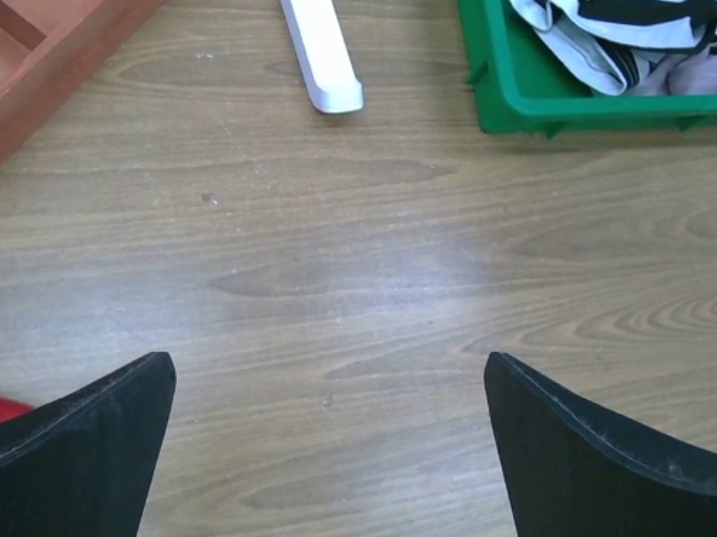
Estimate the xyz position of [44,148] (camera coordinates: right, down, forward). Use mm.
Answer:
(-196, -74, 347)

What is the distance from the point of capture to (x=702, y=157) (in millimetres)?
473

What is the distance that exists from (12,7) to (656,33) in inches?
15.93

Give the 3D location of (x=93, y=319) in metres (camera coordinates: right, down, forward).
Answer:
(-0.161, 0.031, 0.334)

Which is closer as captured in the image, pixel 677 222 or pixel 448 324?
pixel 448 324

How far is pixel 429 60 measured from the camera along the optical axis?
0.426 meters

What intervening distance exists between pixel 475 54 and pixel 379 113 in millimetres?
82

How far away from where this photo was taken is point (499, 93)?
366 mm

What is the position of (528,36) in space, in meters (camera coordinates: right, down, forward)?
(0.132, -0.181, 0.444)

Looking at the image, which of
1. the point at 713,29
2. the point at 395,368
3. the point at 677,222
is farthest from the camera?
the point at 677,222

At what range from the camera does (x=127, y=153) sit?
359 mm

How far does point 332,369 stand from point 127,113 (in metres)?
0.214

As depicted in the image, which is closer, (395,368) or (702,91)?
(395,368)

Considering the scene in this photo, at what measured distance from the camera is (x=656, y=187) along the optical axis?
0.455 m

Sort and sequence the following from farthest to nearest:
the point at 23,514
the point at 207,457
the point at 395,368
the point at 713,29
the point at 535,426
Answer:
the point at 713,29 → the point at 395,368 → the point at 207,457 → the point at 535,426 → the point at 23,514

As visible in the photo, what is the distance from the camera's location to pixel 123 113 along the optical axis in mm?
363

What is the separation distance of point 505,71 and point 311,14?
136 millimetres

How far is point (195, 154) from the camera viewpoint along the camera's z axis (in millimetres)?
369

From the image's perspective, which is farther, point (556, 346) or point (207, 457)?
point (556, 346)

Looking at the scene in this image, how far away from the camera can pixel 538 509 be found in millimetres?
108

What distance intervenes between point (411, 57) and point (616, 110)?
0.491 ft

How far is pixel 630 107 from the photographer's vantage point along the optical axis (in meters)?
0.383

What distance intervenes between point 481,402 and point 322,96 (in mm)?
234
